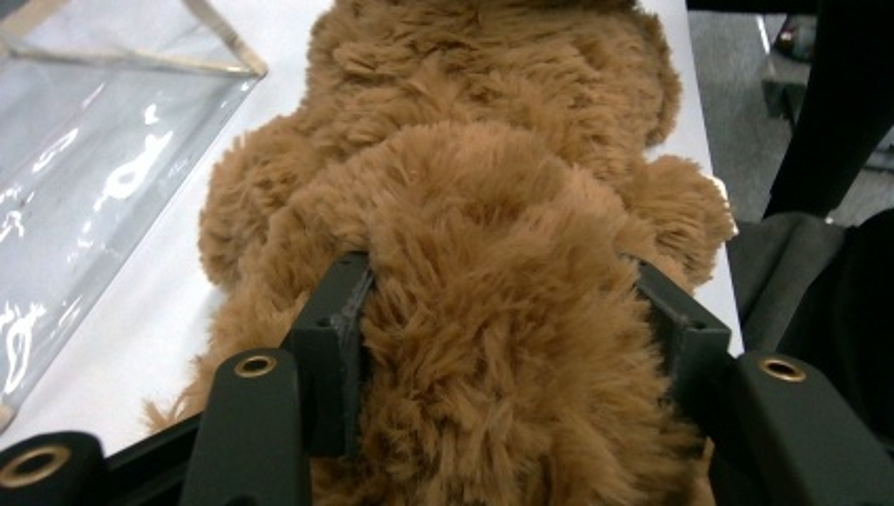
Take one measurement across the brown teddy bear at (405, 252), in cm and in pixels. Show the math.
Actual span ≈ 19.7 cm
Edge pixels: (199, 252), (715, 252)
Span in pixels = 715 - 199 = 516 px
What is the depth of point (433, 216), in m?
0.09
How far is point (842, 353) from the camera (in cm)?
26.1
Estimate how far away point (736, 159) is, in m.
1.15
